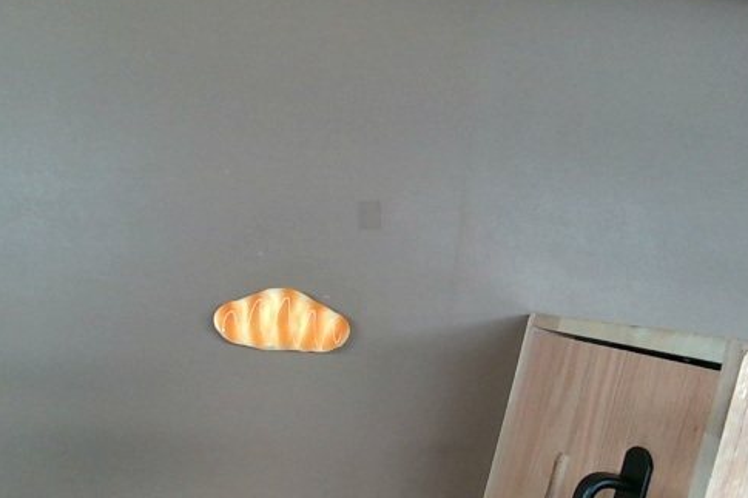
The true length of the croissant, not its pixel size, is 5.3 inches.
Measured point to point, the top drawer at (626, 418) and the croissant at (281, 324) are 12.4 inches apart.
The real-world width of the croissant is close to 2.4 inches.
